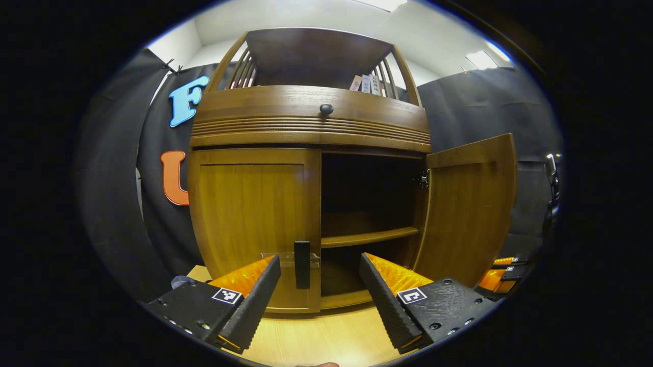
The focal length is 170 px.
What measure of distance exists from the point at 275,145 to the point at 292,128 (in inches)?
1.86

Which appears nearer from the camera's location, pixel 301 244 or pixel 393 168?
pixel 301 244

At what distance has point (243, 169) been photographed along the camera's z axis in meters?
0.261

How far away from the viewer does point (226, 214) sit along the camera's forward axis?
0.864ft

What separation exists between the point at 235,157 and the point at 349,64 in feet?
2.242

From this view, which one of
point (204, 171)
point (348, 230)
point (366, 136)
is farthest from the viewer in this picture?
point (348, 230)

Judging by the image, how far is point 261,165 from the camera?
10.58 inches

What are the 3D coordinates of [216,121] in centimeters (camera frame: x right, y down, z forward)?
(-21.2, -14.0, 24.2)

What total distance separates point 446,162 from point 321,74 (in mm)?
691

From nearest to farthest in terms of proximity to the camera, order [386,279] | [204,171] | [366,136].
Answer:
[386,279] < [204,171] < [366,136]

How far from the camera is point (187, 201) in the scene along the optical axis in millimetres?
553

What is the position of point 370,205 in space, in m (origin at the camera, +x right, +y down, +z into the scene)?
(0.172, 0.090, 0.603)

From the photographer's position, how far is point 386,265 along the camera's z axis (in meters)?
0.114

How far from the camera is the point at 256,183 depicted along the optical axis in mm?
271

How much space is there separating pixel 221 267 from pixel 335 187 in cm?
51.1

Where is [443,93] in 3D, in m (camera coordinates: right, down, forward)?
(0.857, -0.755, 0.765)

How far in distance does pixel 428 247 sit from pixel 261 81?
3.175ft

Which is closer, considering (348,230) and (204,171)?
(204,171)

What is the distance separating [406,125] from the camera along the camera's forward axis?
12.94 inches

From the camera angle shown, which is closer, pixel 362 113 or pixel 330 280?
pixel 362 113

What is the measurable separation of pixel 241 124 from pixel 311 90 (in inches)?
6.32

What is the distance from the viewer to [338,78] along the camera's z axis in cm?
64.0

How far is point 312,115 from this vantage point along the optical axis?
0.936 feet
